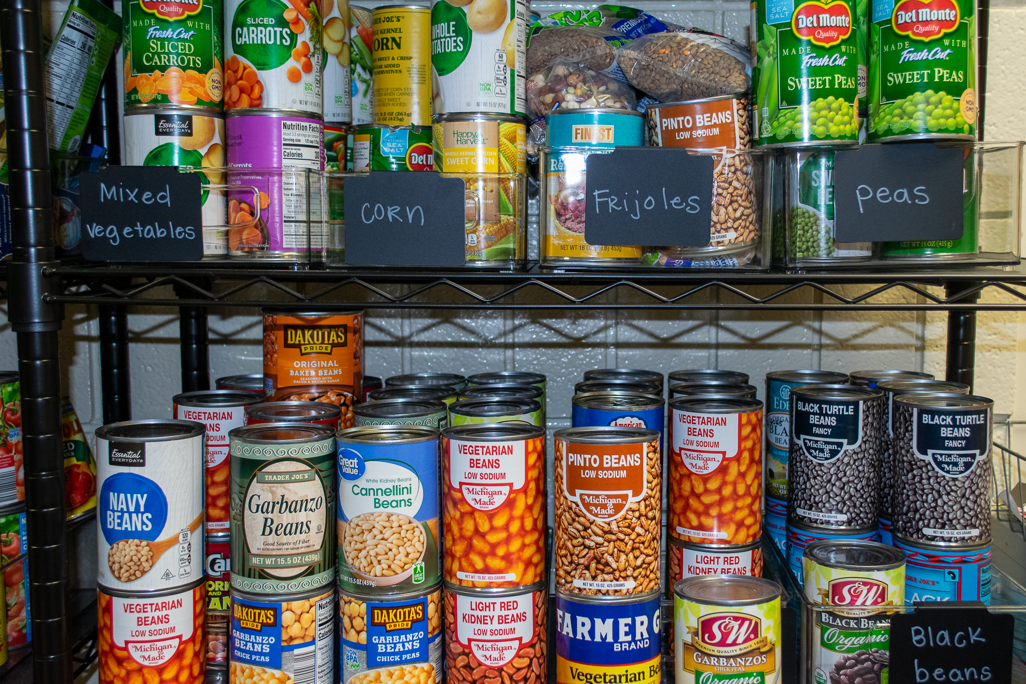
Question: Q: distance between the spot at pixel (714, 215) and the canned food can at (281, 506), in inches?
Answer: About 14.1 inches.

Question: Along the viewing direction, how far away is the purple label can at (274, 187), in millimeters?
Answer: Maybe 759 millimeters.

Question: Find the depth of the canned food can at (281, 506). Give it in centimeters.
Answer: It's roughly 73.1 centimeters from the lens.

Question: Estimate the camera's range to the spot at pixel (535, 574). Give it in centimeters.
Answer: It's about 74.8 centimeters away.

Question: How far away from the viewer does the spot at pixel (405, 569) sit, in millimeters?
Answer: Around 736 millimeters.

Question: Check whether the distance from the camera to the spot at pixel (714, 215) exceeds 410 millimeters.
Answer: Yes.

